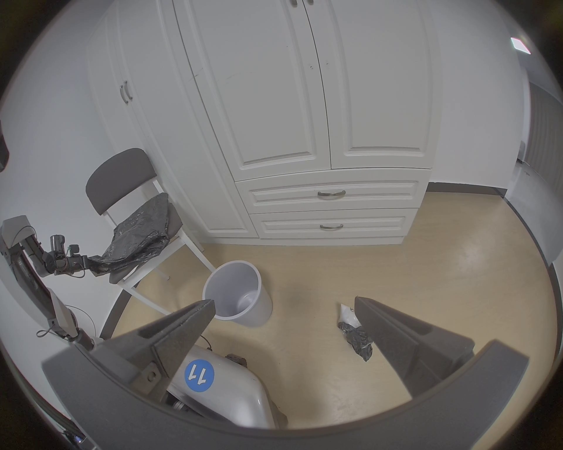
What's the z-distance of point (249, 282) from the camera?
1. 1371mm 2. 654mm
2. 654mm
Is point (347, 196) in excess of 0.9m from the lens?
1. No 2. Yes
1. No
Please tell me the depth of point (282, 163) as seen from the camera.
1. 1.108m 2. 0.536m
2. 0.536m
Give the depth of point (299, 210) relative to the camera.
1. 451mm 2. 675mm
2. 675mm
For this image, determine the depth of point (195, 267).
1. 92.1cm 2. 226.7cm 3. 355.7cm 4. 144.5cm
1. 92.1cm
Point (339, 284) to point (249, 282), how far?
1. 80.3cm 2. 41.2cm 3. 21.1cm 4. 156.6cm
2. 41.2cm
